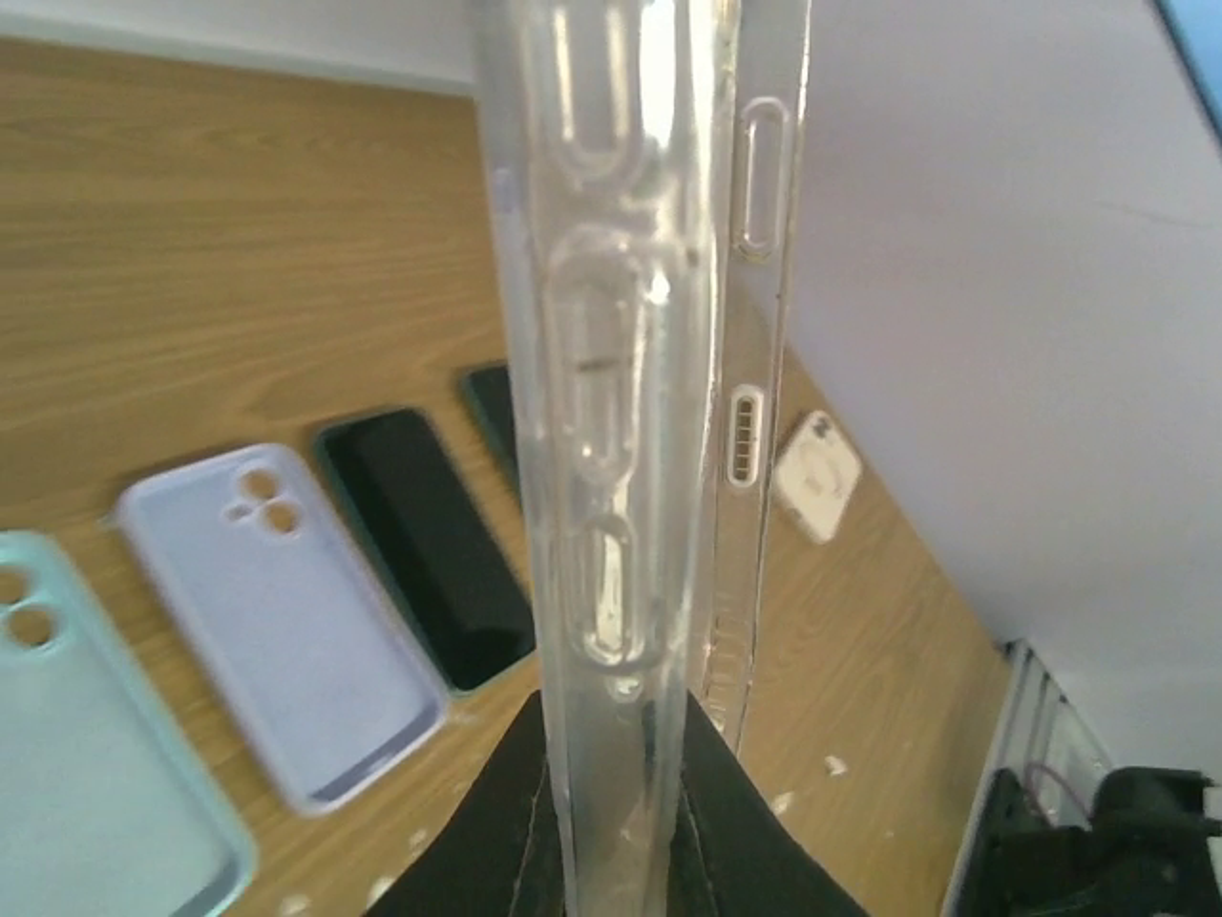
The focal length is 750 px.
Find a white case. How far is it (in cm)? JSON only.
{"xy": [333, 692], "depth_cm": 31.0}
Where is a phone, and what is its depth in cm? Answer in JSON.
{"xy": [409, 507], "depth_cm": 37.4}
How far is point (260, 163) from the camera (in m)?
0.432
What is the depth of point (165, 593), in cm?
28.5
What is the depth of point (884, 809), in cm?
51.4
